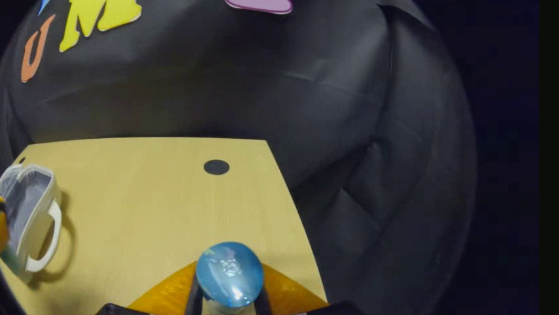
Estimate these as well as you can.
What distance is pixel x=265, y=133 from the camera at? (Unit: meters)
0.709 meters
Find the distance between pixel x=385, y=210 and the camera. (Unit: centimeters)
75.7 centimeters
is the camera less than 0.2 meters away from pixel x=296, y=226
no
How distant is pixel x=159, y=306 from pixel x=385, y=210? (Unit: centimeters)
84.9 centimeters
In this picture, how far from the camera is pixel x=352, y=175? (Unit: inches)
35.5 inches
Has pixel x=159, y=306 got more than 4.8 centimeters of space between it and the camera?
yes
